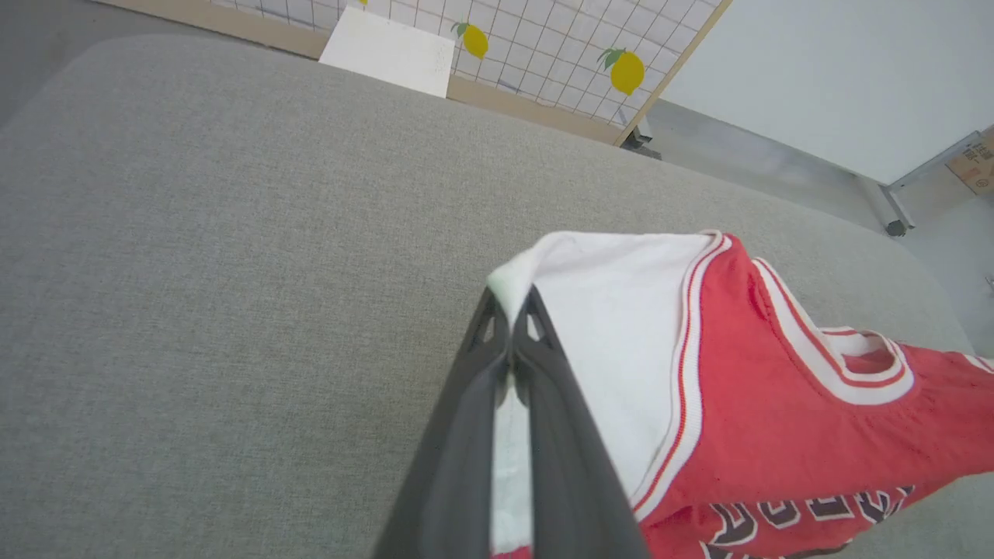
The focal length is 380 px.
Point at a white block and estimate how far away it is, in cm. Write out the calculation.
Pixel: (389, 50)
Endpoints: (332, 33), (450, 67)
Span in pixels = √((450 - 332)² + (67 - 33)²) = 123 px
True span ≈ 22.0 cm
Depth = focal length · true span / span in pixels = 380 · 22.0 / 123 = 68.0 cm
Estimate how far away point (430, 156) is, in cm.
31.1
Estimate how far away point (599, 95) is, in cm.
87.0
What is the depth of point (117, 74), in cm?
27.5
